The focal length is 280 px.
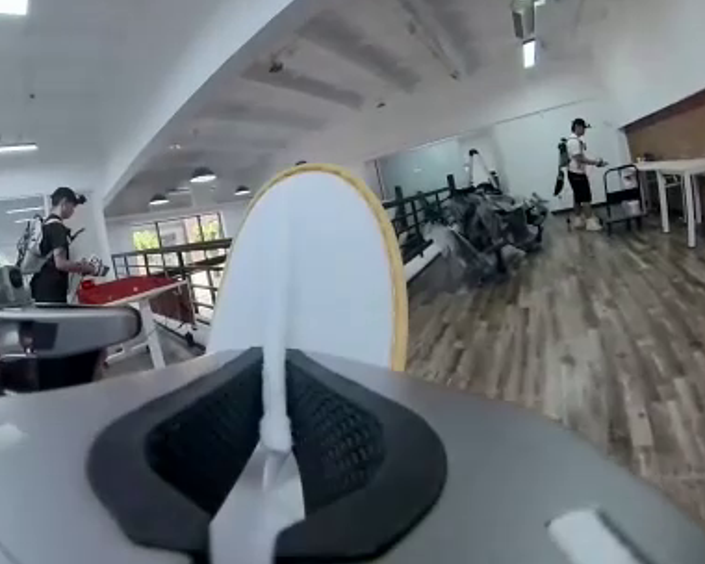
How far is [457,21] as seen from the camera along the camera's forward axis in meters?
2.992

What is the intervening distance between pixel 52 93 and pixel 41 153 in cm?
132.1

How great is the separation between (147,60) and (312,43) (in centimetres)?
220.9

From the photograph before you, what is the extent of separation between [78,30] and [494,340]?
489.0 centimetres

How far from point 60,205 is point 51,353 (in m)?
2.486

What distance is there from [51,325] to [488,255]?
3180 mm

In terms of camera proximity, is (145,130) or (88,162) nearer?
(145,130)

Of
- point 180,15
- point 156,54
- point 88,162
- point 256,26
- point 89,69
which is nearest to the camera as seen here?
point 256,26

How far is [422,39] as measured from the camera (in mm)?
3263

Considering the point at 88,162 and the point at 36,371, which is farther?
the point at 88,162

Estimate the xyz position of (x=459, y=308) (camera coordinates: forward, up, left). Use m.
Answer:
(2.548, -0.252, -0.936)

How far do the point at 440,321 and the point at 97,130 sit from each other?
6.149m

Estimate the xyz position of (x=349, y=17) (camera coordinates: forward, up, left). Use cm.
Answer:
(266.0, 336.3, -17.7)

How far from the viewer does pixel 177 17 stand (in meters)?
1.341

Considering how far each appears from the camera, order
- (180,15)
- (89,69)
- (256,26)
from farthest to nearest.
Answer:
(89,69) > (180,15) > (256,26)

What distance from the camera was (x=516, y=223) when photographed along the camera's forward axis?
329.1 centimetres

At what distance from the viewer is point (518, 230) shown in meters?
3.357

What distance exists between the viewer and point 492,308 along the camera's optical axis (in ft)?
7.841

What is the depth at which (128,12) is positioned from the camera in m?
1.374

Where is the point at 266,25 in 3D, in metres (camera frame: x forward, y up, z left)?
(1.004, 1.316, 0.379)

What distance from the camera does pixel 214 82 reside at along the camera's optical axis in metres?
1.408

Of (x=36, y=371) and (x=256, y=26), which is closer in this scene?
(x=36, y=371)

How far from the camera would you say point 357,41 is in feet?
10.827
